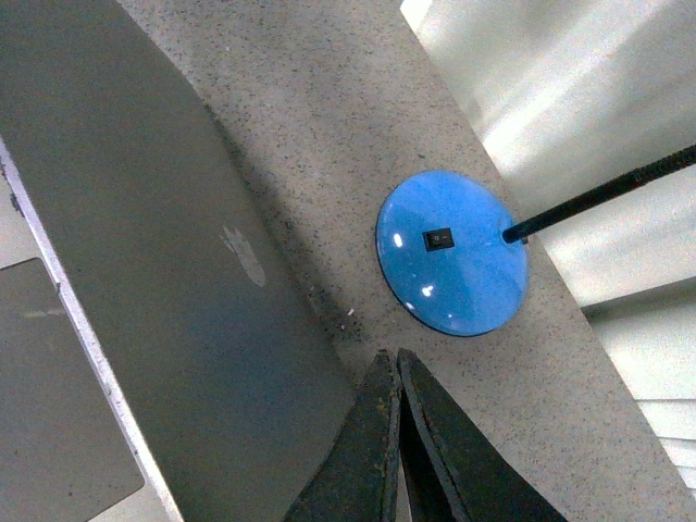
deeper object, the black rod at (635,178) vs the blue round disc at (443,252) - the blue round disc
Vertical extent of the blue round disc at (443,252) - 3.5 cm
